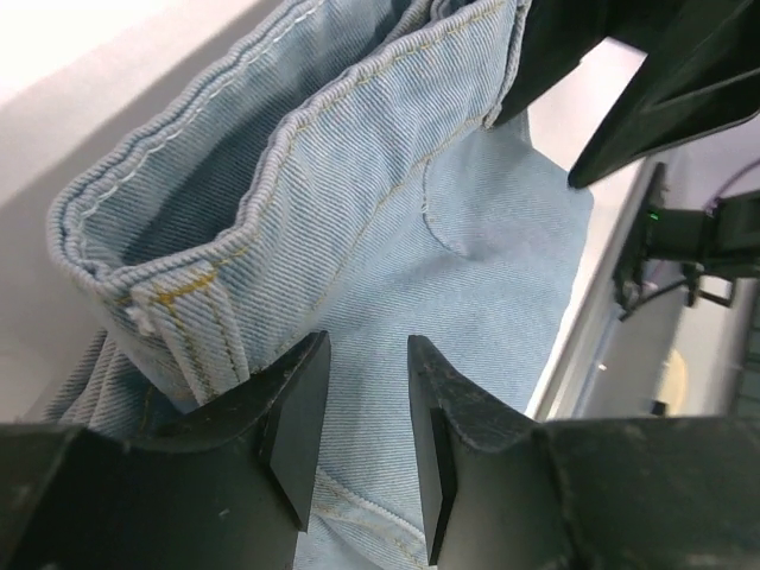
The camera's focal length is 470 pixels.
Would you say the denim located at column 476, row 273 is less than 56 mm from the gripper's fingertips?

No

